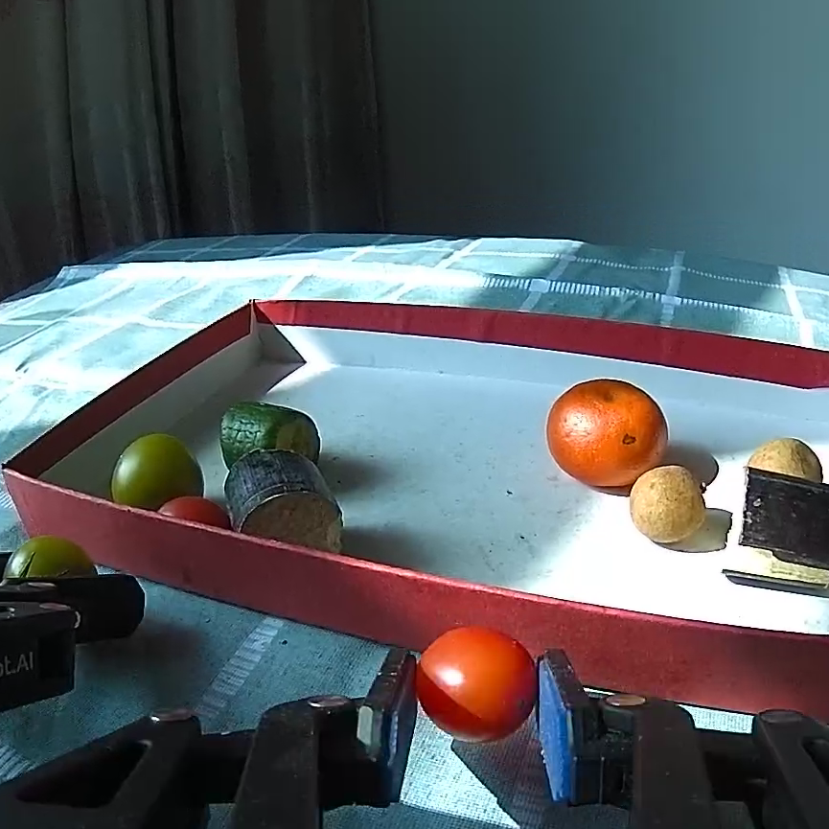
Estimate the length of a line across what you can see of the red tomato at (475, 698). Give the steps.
True size ≈ 2.3 cm
Edges: (475, 626), (475, 742)
Size in pixels = 742 - 626 = 116 px
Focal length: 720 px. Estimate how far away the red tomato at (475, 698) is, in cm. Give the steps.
Depth = focal length × true size / size in pixels = 720 × 2.3 / 116 = 14.3 cm
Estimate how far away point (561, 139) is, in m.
1.095
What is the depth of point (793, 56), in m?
0.831
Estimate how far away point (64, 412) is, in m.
0.341
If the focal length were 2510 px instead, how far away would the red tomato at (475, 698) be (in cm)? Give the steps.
Depth = focal length × true size / size in pixels = 2510 × 2.3 / 116 = 49.8 cm
